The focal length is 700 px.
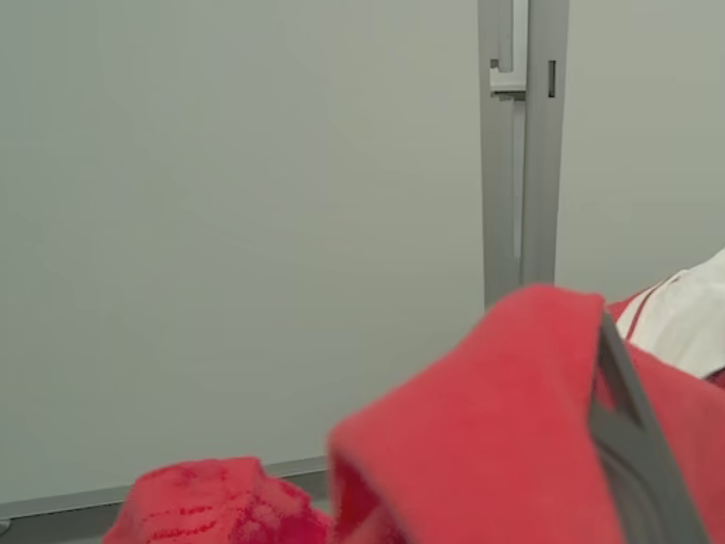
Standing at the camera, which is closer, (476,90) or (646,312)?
(646,312)

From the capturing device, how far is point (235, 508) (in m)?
0.158

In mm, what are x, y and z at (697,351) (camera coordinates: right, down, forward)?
(156, 37, 299)

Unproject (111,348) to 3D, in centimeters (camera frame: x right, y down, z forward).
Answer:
(-24.0, 7.8, 75.9)

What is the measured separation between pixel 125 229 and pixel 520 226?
1.235 ft

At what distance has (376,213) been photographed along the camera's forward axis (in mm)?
713

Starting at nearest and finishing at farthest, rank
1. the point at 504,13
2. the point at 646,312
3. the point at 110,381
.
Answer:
the point at 646,312 → the point at 504,13 → the point at 110,381

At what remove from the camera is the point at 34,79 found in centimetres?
66.3

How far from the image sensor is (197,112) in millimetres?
676

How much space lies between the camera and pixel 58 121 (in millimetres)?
676

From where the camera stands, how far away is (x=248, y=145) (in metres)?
0.688

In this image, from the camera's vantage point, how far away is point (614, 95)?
66.6 centimetres

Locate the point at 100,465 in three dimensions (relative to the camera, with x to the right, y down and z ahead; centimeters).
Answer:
(-27.2, 20.9, 81.0)

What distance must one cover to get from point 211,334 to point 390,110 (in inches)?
11.43

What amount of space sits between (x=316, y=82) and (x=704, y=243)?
1.459 feet

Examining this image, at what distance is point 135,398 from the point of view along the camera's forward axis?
78.0cm

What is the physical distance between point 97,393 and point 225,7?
40.2 cm

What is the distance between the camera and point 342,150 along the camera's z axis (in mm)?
689

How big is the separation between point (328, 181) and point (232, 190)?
8.7 cm

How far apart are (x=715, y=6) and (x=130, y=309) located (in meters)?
0.646

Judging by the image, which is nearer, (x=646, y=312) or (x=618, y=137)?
(x=646, y=312)

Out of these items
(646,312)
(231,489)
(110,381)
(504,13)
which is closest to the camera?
(231,489)

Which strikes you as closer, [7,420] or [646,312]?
[646,312]
